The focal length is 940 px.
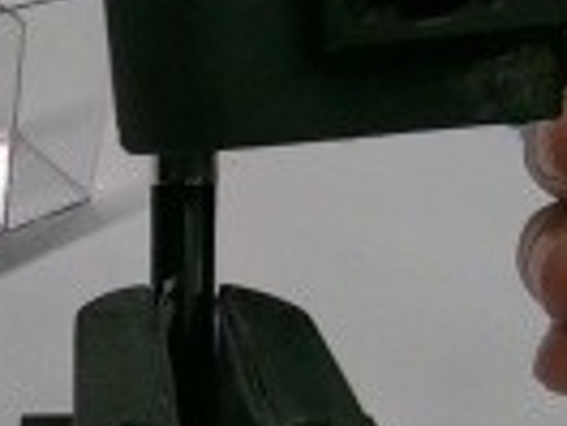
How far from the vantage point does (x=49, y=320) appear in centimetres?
28.6

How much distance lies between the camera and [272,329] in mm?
87

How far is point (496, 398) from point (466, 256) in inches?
2.88

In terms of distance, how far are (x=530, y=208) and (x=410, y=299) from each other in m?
0.09

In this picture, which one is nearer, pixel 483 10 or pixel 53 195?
pixel 483 10

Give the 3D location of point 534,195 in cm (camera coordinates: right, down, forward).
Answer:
(10.1, -0.6, 42.1)

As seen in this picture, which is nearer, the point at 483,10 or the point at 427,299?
the point at 483,10

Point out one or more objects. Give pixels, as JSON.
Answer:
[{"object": "makeup brush", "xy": [178, 260]}]

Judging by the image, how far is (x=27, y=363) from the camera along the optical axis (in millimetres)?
268

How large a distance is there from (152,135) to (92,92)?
0.766 ft

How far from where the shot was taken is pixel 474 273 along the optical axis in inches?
14.36

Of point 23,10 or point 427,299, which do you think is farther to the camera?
point 427,299

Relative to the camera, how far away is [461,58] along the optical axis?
0.08 m

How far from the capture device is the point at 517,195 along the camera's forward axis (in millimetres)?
417

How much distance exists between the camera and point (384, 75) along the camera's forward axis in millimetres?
78

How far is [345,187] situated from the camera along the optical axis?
39.0 centimetres

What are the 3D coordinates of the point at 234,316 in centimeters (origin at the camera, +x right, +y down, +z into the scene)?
(-0.5, 1.0, 8.9)
